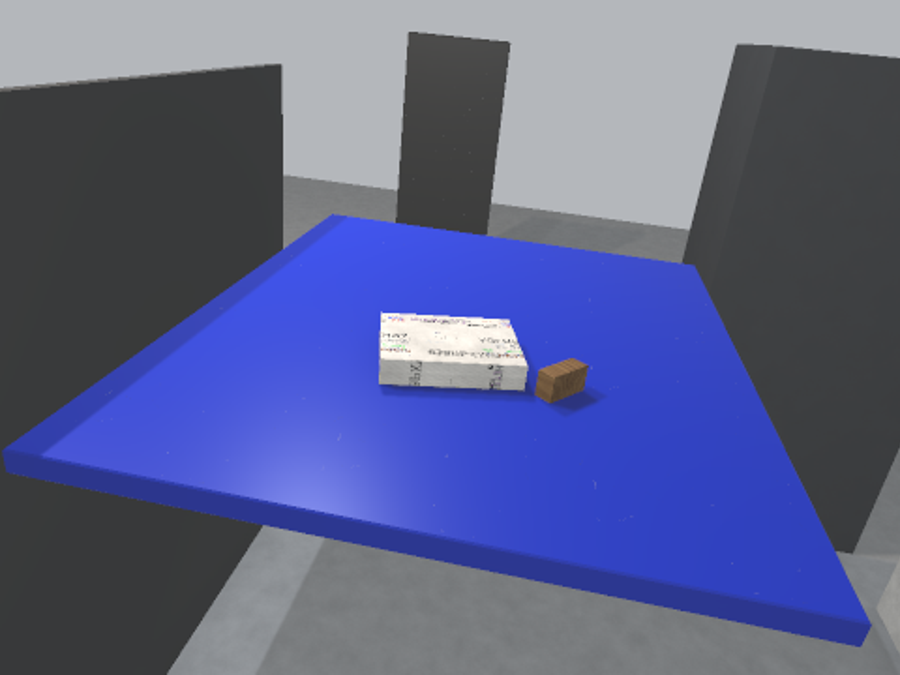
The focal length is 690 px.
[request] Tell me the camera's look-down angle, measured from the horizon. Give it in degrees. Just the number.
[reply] 25
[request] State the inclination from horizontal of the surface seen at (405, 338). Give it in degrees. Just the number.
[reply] 0
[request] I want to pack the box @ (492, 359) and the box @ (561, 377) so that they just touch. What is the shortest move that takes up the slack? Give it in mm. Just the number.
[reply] 15
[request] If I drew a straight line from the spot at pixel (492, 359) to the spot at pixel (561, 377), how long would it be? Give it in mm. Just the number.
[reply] 91
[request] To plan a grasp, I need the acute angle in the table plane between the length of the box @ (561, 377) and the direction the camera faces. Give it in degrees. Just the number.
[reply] 46
